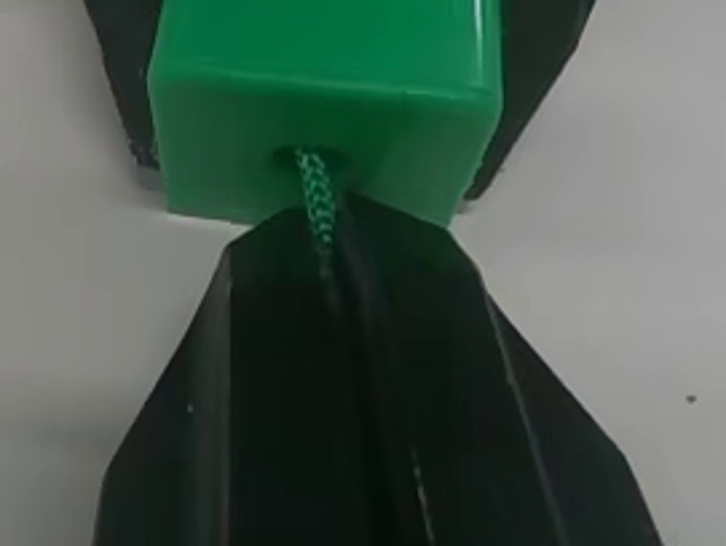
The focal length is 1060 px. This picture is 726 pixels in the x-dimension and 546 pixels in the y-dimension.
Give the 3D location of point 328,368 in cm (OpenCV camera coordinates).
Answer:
(-0.3, 0.6, 7.2)

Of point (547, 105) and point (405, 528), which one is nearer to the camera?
point (405, 528)

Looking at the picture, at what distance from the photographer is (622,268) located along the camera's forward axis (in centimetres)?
11.2

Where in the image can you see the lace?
(314, 196)

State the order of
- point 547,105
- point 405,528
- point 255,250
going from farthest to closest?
point 547,105 > point 255,250 > point 405,528

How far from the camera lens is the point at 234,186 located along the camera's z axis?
100mm

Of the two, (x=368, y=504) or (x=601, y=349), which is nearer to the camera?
(x=368, y=504)

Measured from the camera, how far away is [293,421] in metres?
0.066

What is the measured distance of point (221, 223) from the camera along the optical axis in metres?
0.108

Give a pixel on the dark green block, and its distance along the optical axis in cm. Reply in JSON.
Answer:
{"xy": [333, 20], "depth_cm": 8.8}

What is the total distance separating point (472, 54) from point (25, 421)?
5.4 centimetres

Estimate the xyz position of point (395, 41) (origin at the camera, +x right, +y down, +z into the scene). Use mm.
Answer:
(3, -19, 87)

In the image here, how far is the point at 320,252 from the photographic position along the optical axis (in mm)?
88

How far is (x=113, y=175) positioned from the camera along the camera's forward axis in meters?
0.111

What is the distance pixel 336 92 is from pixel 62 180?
3.9 centimetres

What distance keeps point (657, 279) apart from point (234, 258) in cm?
4.8

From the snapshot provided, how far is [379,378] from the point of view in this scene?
0.228 feet

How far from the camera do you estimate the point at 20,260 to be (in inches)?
4.21

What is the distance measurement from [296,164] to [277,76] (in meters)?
0.012
